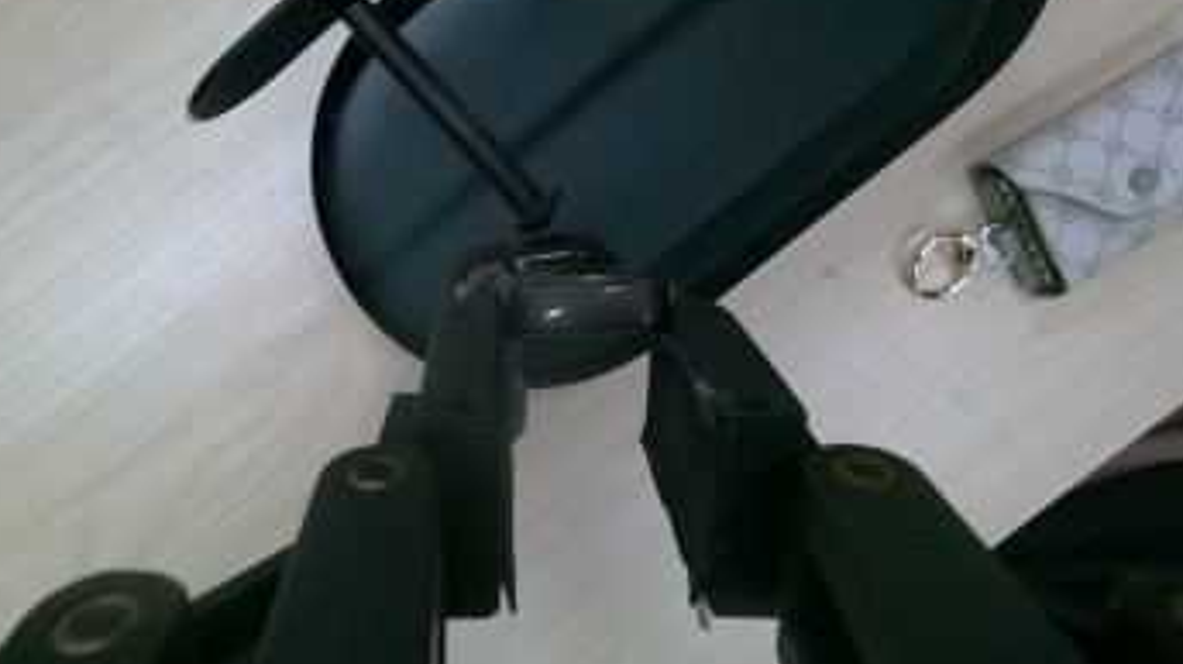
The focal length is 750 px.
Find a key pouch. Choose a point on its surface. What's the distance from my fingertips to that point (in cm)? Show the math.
Where the fingertips would meet: pixel (572, 356), depth: about 11.4 cm
Key pouch: pixel (1112, 173), depth: about 28.2 cm
Forward = object depth - fingertip depth = 28.2 - 11.4 = 16.8 cm
Right of the fingertips: about 22.0 cm
Down from the fingertips: about -5.8 cm
Straight-line distance = sqrt(forward^2 + right^2 + down^2) = sqrt(16.8^2 + 22.0^2 + (-5.8)^2) = 28.3 cm
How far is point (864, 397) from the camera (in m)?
0.31
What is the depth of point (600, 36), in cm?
27.7
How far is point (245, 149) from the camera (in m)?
0.27
